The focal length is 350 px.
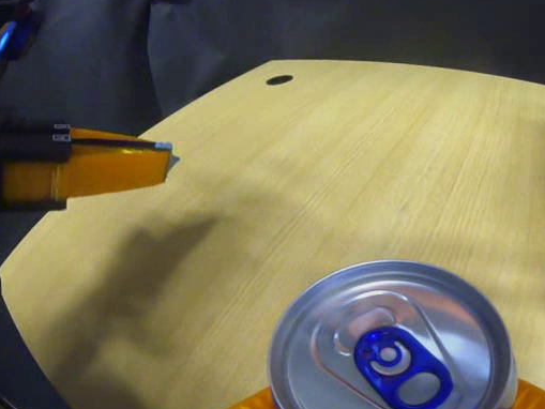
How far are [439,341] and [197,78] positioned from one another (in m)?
0.78

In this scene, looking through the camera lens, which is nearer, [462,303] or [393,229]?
[462,303]

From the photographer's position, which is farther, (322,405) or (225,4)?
(225,4)

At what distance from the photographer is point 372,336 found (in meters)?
0.09

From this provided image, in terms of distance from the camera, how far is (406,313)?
0.09 meters

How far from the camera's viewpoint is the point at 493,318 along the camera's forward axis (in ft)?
0.26

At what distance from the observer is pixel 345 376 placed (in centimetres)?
8.4

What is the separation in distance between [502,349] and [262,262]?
0.21m

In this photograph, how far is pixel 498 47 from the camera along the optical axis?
17.41 inches

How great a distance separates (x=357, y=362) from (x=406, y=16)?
0.64 metres

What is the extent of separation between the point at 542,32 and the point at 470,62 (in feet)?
0.53

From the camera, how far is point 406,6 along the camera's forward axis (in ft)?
1.62

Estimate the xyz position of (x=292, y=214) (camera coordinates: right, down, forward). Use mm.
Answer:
(18, 10, 308)

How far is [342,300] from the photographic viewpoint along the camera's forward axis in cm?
9.9

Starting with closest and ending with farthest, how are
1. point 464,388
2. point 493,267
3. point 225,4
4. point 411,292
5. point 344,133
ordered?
1. point 464,388
2. point 411,292
3. point 493,267
4. point 344,133
5. point 225,4

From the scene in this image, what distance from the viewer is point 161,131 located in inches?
21.25

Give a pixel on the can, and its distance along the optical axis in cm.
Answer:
[393, 364], 8.1 cm

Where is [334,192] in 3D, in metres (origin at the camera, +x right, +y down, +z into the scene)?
(0.057, -0.013, 0.315)
